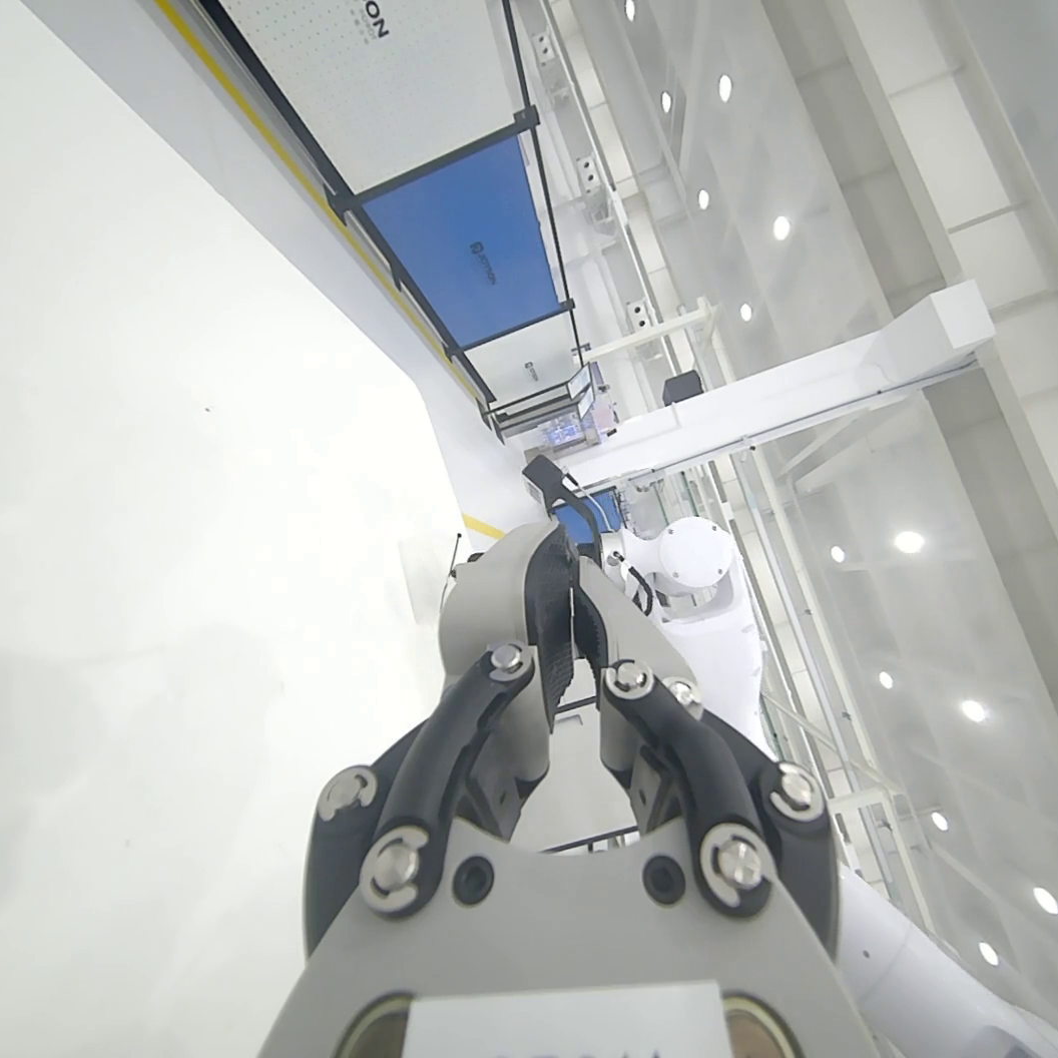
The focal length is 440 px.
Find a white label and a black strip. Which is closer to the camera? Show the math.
White label: at (658, 1019), depth ≈ 4.6 cm
Black strip: at (524, 119), depth ≈ 172.5 cm
Compare the depths: 4.6 < 172.5
Answer: white label
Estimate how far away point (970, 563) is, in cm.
291.1
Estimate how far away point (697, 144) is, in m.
4.038
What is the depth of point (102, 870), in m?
0.164
